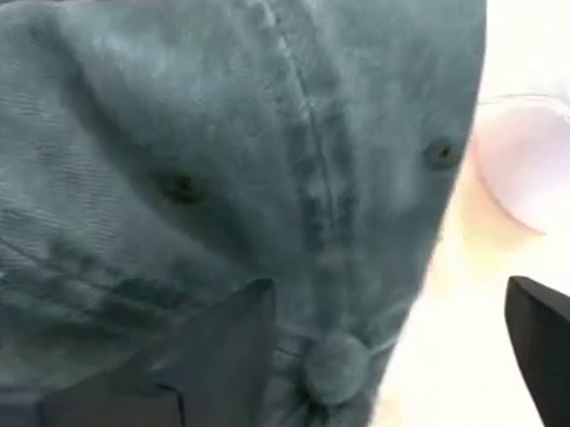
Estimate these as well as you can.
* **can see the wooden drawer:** false
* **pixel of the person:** not in view
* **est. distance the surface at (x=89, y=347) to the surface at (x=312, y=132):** 6 centimeters
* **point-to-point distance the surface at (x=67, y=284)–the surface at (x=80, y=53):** 4 centimeters
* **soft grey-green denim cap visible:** true
